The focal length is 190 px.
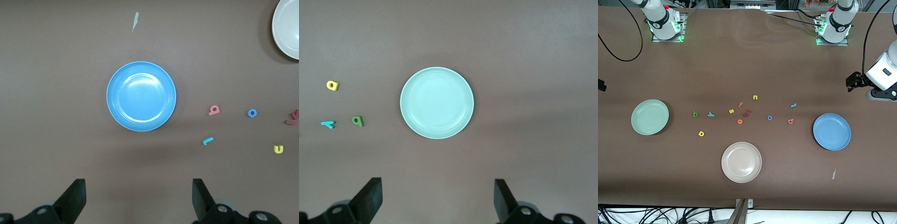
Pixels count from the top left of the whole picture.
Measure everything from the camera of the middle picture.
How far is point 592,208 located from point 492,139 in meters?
0.43

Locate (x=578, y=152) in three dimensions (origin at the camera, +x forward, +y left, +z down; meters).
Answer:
(0.577, -0.402, 0.126)

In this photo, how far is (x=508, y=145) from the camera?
1.875 ft

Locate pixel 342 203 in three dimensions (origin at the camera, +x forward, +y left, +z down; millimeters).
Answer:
(114, 64, 55)

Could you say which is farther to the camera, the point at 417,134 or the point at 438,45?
the point at 417,134

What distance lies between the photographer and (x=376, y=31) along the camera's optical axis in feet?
1.62

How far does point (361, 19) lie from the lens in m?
0.49

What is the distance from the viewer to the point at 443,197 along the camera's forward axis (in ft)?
2.01

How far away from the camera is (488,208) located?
62.4 cm

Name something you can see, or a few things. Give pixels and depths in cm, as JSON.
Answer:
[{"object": "green plate", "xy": [437, 102], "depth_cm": 53.6}]

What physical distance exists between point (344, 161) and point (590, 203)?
2.644 feet

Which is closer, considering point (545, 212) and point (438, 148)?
point (438, 148)

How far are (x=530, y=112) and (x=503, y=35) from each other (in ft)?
0.74

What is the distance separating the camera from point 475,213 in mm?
628

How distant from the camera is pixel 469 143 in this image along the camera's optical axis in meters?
0.57

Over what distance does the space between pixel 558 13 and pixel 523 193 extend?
539mm

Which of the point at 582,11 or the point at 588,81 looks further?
the point at 588,81

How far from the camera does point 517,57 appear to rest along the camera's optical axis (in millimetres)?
513
